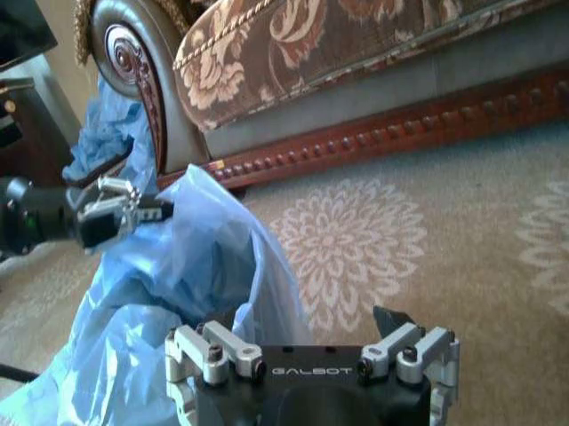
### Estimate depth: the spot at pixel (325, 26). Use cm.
58.7

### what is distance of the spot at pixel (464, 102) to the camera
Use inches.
24.7

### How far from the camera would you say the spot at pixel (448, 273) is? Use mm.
532

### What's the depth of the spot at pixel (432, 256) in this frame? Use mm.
572

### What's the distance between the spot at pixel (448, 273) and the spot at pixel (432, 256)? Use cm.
4.5

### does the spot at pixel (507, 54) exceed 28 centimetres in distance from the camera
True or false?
true

